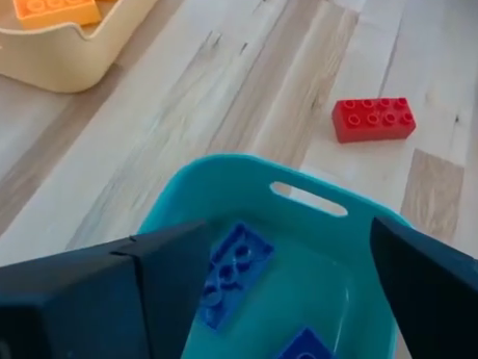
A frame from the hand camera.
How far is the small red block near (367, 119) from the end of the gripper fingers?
Distance from the claw tips to the small red block near (367, 119) is estimated at 0.192 m.

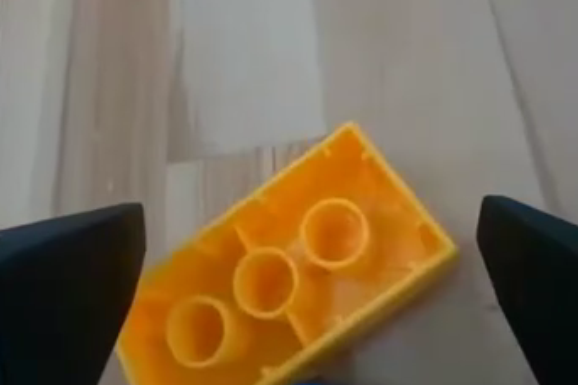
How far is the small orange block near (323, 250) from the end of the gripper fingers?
Distance from the claw tips to the small orange block near (323, 250) is estimated at 0.006 m.

